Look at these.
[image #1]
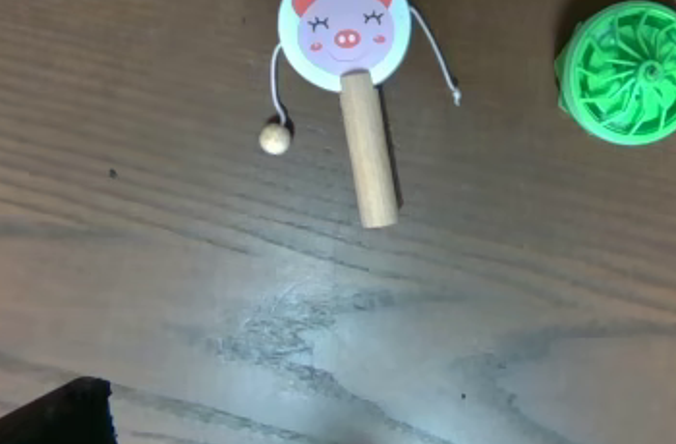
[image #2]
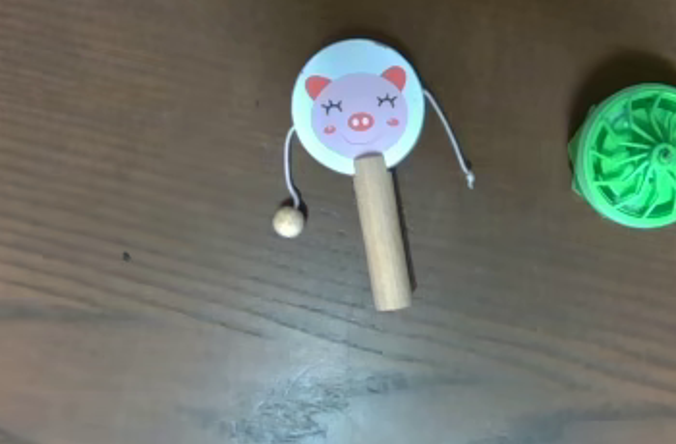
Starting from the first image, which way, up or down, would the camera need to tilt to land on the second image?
up
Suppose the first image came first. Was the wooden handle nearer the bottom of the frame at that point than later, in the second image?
no
